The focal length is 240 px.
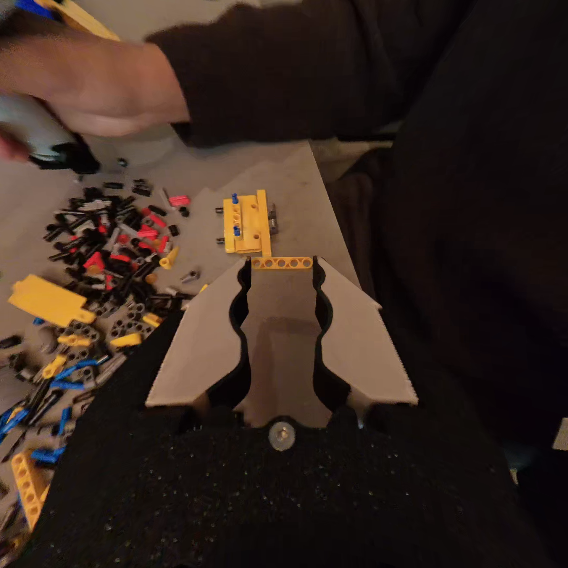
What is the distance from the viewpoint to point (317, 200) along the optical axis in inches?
9.37

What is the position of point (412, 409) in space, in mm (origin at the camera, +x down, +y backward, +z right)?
(32, -61, 33)

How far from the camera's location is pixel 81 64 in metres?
0.14

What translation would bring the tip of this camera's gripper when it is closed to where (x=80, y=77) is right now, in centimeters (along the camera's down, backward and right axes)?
(-11.2, 0.7, -12.5)

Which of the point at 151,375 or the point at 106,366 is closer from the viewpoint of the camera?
the point at 151,375

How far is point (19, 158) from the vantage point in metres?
0.16

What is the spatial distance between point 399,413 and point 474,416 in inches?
0.74

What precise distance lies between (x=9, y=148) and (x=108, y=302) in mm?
114

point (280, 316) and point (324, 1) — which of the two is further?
point (324, 1)

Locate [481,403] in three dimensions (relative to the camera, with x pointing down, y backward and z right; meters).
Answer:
(0.136, -0.271, 0.224)

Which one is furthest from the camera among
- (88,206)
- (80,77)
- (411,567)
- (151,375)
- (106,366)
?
(88,206)

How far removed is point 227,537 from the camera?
0.128 ft

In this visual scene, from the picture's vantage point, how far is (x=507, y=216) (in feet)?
0.64

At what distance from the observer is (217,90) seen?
0.665 feet

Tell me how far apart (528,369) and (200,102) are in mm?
381

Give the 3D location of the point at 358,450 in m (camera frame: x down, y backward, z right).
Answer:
(0.035, -0.050, 0.016)

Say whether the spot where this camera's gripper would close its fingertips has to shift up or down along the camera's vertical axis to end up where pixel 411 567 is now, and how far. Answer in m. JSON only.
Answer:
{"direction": "down", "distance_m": 0.058}

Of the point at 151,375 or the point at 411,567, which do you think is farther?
the point at 151,375

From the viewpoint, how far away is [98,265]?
0.658 ft

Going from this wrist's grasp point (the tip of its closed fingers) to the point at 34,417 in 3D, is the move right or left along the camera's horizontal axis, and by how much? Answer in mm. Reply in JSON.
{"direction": "left", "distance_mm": 172}

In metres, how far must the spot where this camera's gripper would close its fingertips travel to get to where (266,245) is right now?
0.06

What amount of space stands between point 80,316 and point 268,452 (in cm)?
20.2

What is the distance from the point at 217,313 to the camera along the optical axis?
9.1 cm

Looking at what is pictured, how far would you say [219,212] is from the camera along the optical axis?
0.731 ft

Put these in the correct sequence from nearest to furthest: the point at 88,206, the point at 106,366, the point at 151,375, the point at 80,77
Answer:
1. the point at 151,375
2. the point at 80,77
3. the point at 106,366
4. the point at 88,206

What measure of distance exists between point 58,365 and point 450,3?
44.2 cm

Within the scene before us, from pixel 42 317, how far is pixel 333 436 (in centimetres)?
22.7
